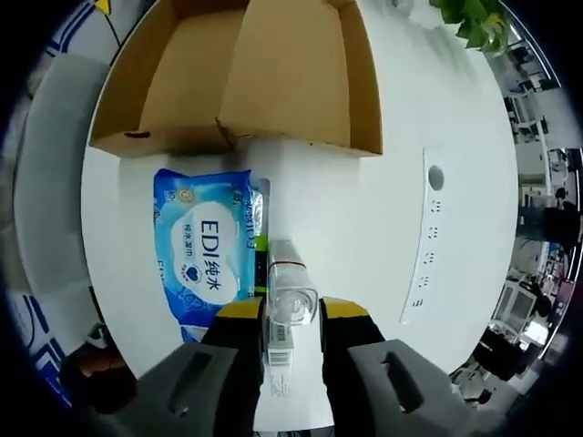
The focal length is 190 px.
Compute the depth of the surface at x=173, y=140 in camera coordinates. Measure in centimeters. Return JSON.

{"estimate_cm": 14.1}

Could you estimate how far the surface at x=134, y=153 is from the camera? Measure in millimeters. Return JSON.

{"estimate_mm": 164}

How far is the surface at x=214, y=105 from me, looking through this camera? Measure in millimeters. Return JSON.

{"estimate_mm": 114}

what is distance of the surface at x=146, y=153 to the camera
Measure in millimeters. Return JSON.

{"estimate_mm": 173}

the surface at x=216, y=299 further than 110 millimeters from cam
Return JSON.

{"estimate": true}

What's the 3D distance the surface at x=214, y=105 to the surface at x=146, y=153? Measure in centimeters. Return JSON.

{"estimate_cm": 13.4}

